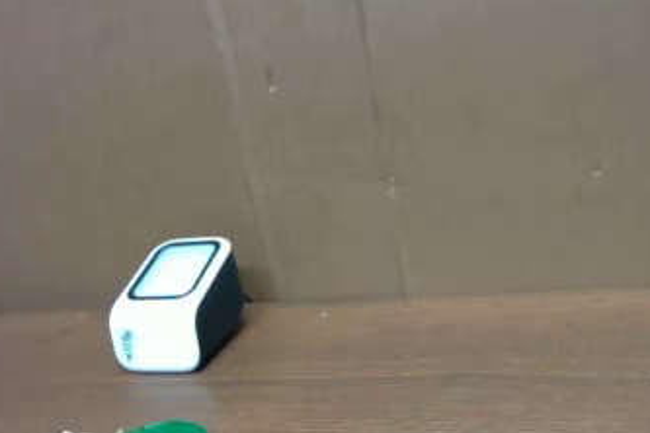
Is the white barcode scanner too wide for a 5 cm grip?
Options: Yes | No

Yes

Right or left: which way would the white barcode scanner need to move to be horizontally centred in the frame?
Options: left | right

right

